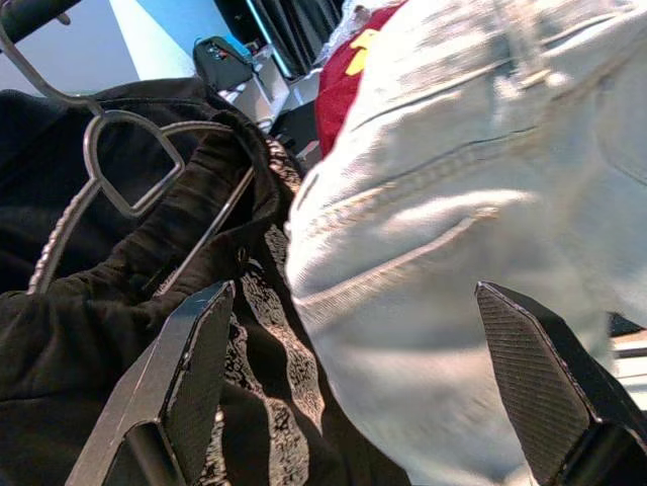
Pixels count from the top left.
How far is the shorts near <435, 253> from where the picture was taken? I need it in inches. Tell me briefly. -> I'd say 5.9 inches.
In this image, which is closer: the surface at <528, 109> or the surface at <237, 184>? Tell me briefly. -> Should be the surface at <528, 109>.
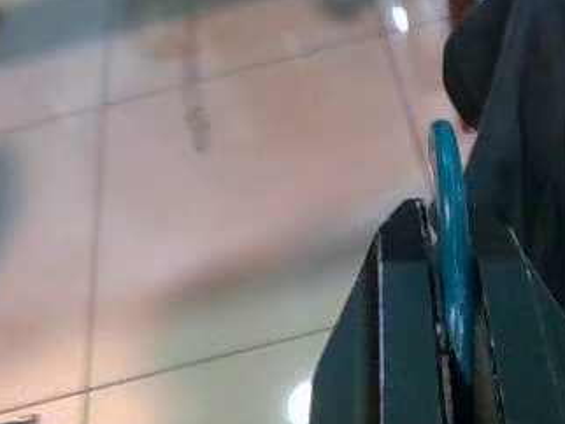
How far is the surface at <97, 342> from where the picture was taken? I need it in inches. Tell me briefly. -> I'd say 42.8 inches.
